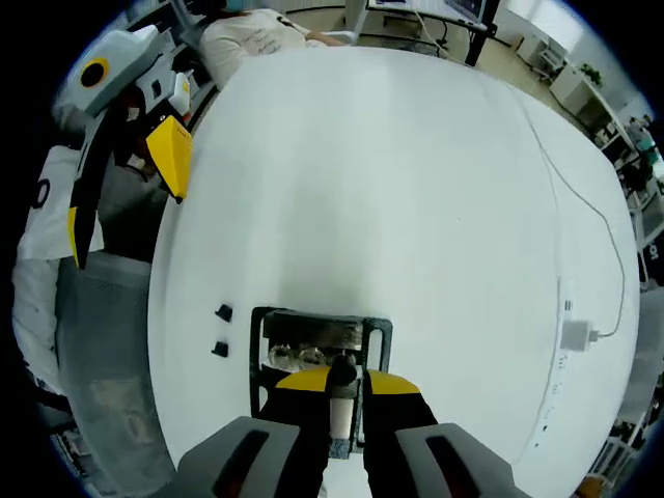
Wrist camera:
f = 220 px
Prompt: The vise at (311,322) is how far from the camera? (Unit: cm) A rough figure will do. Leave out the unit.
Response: 16

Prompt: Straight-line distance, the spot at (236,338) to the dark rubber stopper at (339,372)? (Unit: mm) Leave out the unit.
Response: 141

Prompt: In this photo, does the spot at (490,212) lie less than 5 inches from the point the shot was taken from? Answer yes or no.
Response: No.

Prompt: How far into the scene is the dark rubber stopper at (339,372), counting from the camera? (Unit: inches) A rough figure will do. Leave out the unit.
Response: 4

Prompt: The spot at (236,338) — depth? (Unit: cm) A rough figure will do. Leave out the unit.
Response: 20

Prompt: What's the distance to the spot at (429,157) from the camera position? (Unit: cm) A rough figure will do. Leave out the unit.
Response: 23

